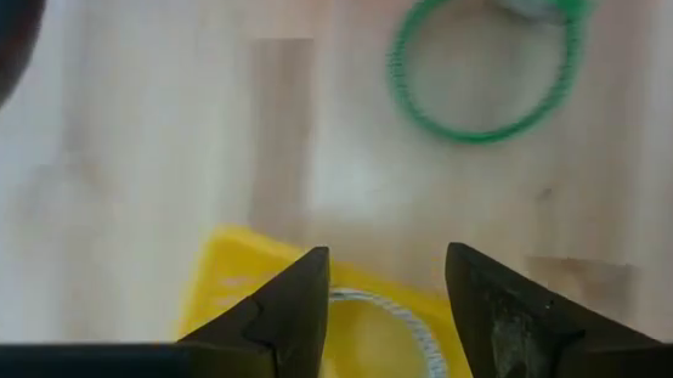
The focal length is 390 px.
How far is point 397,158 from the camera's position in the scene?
0.163 m

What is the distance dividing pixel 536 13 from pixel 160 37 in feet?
0.547

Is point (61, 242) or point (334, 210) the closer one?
point (334, 210)

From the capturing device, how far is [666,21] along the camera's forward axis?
0.452ft

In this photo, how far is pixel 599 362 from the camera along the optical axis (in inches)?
1.91

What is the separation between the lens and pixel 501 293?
2.92 inches

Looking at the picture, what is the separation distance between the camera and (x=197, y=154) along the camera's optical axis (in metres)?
0.186

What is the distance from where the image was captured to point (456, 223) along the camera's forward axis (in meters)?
0.157

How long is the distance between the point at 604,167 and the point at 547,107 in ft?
0.101

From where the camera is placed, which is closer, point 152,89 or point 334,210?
point 334,210

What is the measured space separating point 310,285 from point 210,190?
118 millimetres

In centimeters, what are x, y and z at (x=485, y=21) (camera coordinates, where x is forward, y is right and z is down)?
(15.4, 5.9, -6.7)

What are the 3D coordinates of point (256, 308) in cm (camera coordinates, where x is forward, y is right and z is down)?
(6.9, -1.4, 2.1)

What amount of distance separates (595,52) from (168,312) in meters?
0.215

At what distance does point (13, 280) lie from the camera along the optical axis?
0.213 m

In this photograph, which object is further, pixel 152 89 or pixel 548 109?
pixel 152 89

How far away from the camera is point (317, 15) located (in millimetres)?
171

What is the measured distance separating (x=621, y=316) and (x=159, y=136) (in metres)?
0.211

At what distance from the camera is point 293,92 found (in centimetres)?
17.4

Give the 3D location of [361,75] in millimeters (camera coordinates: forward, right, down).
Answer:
(167, 11, -48)

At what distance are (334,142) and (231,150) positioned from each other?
4.9 cm
